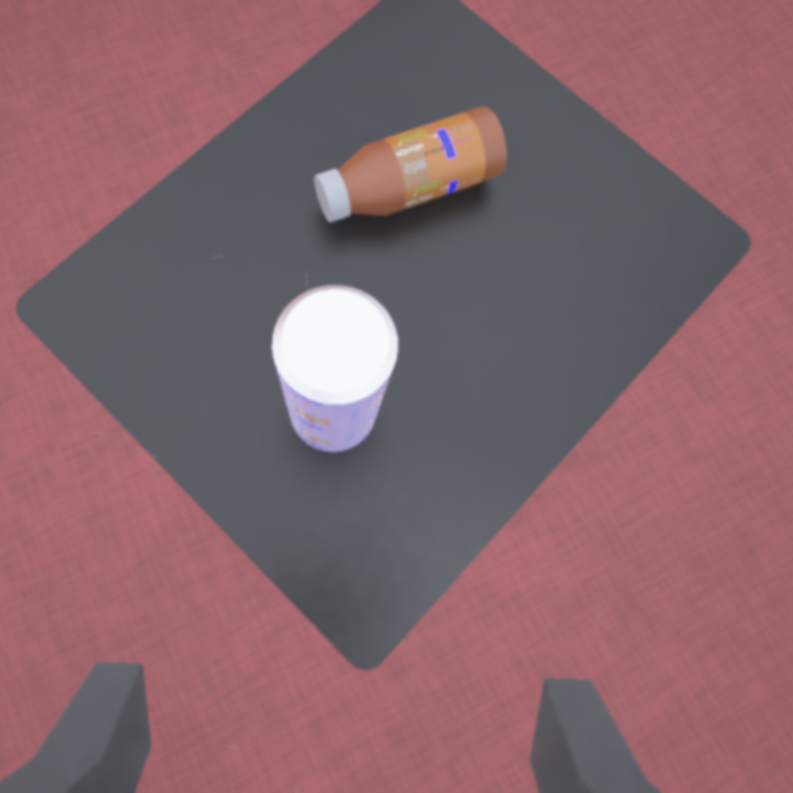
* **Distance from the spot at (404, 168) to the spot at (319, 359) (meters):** 0.184
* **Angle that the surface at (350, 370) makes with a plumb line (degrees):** 90
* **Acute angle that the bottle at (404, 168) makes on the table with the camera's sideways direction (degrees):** 23
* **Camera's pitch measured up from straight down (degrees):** 15
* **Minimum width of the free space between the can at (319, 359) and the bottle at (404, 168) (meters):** 0.093
